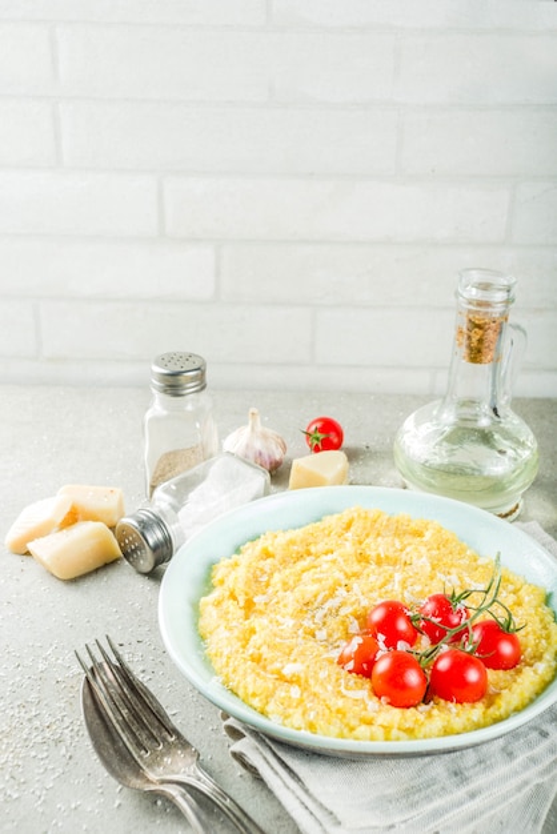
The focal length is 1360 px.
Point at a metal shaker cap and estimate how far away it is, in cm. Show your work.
Position in the image: (144, 540)
Edge pixels: (132, 514), (157, 566)
Span in the image = sqrt((157 - 132)^2 + (566 - 514)^2) = 58 px
Actual span: about 3.6 cm
Distance from the camera = focal length * actual span / span in the image = 1360 * 3.6 / 58 = 84.4 cm
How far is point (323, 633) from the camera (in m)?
0.761
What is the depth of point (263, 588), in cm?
79.8
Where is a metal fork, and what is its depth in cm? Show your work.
Position in the image: (153, 733)
Edge pixels: (76, 652), (243, 833)
Span in the image = sqrt((243 - 76)^2 + (833 - 652)^2) = 246 px
Actual span: about 12.9 cm
Distance from the camera = focal length * actual span / span in the image = 1360 * 12.9 / 246 = 71.3 cm
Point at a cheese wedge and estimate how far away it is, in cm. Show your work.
Position in the image: (76, 549)
Edge pixels: (33, 557), (116, 542)
Span in the image = sqrt((116 - 33)^2 + (557 - 542)^2) = 84 px
Actual span: about 5.2 cm
Distance from the camera = focal length * actual span / span in the image = 1360 * 5.2 / 84 = 84.2 cm
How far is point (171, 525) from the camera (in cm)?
86.1
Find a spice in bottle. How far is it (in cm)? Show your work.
Position in the image: (177, 418)
Edge pixels: (168, 480), (185, 353)
Span in the image = sqrt((185 - 168)^2 + (480 - 353)^2) = 128 px
Actual span: about 8.7 cm
Distance from the camera = focal length * actual span / span in the image = 1360 * 8.7 / 128 = 92.4 cm
